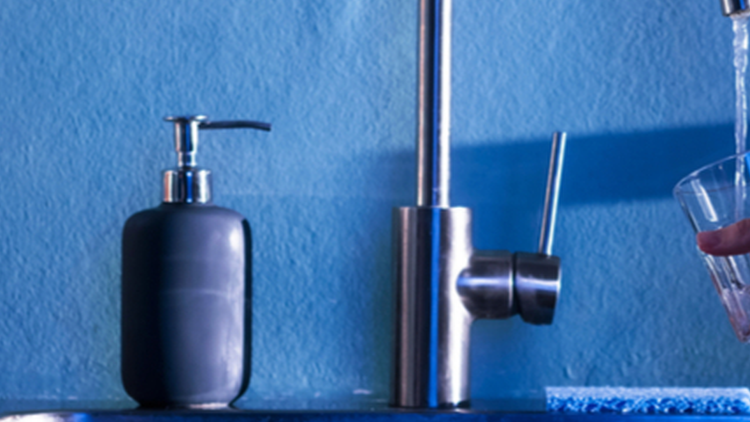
the blue sponge @ (649, 400) camera depth (centimeters): 90.2
lens-to-soap dispenser nozzle @ (188, 155) distance (centimeters): 92.3
real distance the soap dispenser @ (187, 289) to the soap dispenser nozzle @ (188, 155) (centimeters): 8.1
